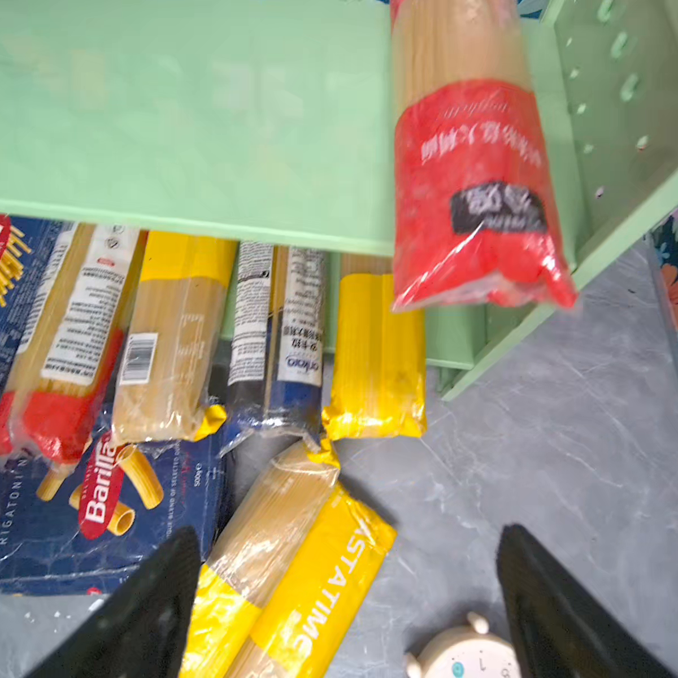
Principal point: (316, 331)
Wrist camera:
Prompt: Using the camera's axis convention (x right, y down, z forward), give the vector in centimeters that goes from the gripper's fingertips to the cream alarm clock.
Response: (10.6, 21.5, 23.4)

